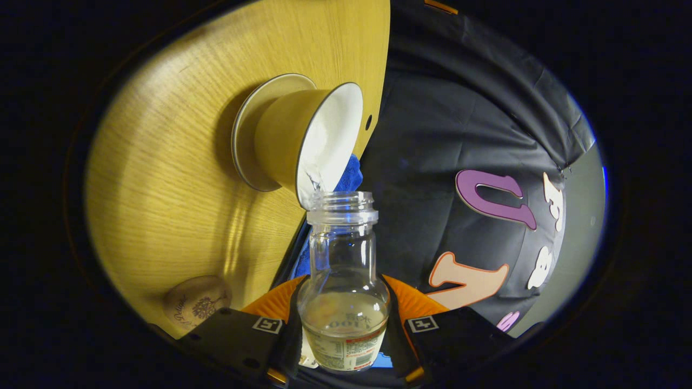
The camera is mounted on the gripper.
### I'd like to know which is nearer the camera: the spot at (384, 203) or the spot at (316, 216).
spot at (316, 216)

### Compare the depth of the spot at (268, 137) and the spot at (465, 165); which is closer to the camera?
spot at (268, 137)

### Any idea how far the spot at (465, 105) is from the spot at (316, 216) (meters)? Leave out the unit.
0.659

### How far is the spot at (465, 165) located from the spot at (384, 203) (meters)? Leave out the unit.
0.313

